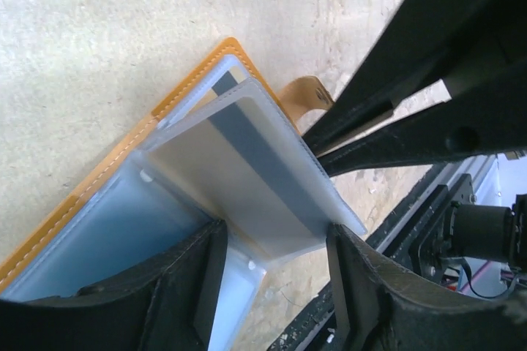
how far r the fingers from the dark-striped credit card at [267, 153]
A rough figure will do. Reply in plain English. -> Measured at the fingertips, my distance to the dark-striped credit card at [267, 153] is 5 cm.
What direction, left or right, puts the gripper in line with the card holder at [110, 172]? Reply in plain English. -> To bring the tool in line with the card holder at [110, 172], nudge it left.
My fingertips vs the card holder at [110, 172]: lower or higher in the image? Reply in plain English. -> The fingertips are lower in the image.
